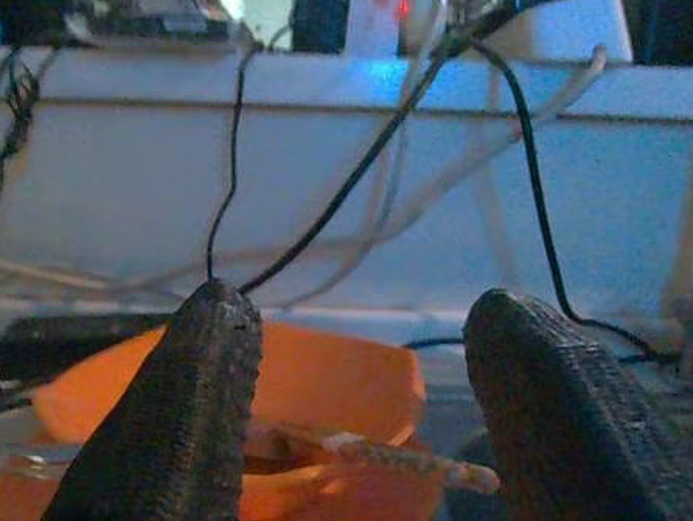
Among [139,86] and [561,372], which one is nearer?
[561,372]

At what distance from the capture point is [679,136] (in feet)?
1.583

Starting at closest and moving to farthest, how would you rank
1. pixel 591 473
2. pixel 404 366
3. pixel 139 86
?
pixel 591 473, pixel 404 366, pixel 139 86

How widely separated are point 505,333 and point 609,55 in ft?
1.342

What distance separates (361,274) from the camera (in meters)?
0.499

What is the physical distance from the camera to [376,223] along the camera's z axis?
48.7 cm

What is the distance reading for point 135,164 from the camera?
467 millimetres

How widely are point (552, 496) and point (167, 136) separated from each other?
0.440m

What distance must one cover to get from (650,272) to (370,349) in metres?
0.272

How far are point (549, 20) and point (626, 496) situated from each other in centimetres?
43.2

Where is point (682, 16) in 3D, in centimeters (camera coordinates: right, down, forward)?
(27.0, -19.7, 51.9)

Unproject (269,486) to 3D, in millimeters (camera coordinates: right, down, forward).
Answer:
(-35, 102, 279)

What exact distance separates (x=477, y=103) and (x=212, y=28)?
194 mm

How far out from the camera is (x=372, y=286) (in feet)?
1.651

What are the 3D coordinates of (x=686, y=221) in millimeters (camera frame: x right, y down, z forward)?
(265, -30, 503)

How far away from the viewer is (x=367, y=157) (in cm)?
40.7

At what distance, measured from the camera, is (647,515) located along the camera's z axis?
57 mm

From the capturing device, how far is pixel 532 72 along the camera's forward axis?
45.5cm

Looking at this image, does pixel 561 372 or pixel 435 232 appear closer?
pixel 561 372

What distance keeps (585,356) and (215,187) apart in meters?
0.422

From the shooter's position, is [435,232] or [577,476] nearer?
[577,476]

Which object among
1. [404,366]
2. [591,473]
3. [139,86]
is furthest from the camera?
[139,86]

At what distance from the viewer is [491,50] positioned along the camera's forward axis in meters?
0.453
